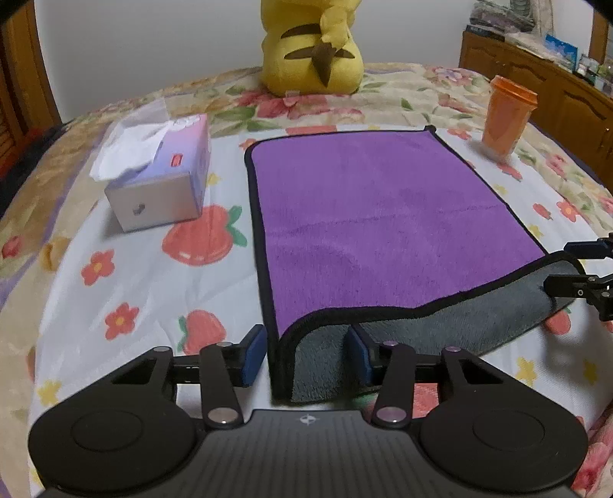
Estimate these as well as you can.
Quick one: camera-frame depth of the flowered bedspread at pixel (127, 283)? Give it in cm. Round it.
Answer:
approximately 21 cm
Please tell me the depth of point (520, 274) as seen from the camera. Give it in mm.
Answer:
approximately 205 mm
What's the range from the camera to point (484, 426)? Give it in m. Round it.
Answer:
approximately 0.05 m
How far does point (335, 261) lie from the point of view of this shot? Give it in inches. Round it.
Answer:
approximately 9 in
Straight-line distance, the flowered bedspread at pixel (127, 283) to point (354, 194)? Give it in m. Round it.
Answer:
approximately 0.24 m
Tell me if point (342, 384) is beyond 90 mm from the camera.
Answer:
yes
